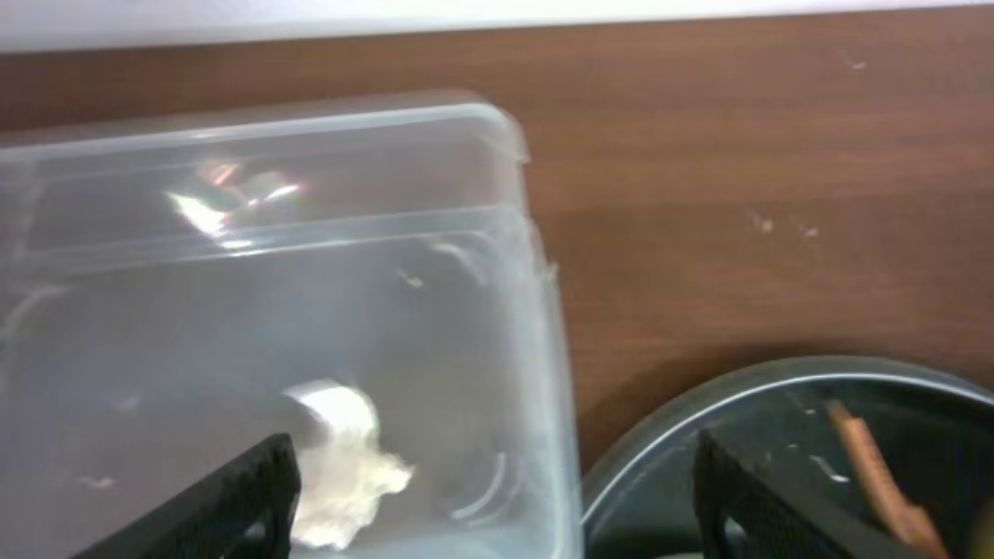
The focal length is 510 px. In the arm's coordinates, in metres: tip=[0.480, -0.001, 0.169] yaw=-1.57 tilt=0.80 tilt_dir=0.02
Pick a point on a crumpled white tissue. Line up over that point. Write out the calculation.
Crumpled white tissue: at (350, 465)
Going straight down, the gripper lands at: (497, 459)
Offset right in the picture ≈ -0.070 m
Offset up in the picture ≈ -0.004 m
Picture right, in the arm's axes = (cos(yaw), sin(yaw)) = (cos(-1.57), sin(-1.57)) = (0.001, -1.000)
Picture up, in the arm's axes = (-sin(yaw), cos(yaw)) = (1.000, 0.001)
Move = offset right × picture right + offset up × picture up = -0.070 × (0.001, -1.000) + (-0.004) × (1.000, 0.001) = (-0.004, 0.070) m
Target = tip + move = (0.480, -0.001) + (-0.004, 0.070) = (0.476, 0.069) m
Distance to move = √((-0.004)² + 0.070²) = 0.070 m
Lined up already (within 0.02 m)? 0.070 ≥ 0.02, so no
